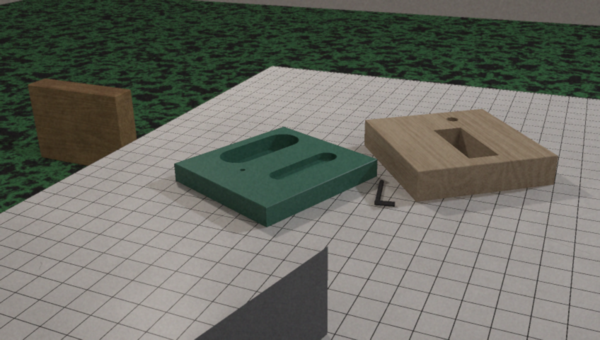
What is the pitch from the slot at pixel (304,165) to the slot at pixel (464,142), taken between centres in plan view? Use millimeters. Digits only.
133
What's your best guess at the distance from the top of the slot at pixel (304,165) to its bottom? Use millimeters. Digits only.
5
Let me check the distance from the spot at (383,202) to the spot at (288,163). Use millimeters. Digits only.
86
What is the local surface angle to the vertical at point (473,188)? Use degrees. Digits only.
0
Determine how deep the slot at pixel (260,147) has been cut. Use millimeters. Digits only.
13
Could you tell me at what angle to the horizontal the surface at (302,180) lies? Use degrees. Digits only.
0
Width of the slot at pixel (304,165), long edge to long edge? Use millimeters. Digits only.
17
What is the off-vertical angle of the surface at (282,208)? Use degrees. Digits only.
0
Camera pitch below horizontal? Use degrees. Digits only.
24
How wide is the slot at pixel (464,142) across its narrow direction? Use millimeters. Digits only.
26
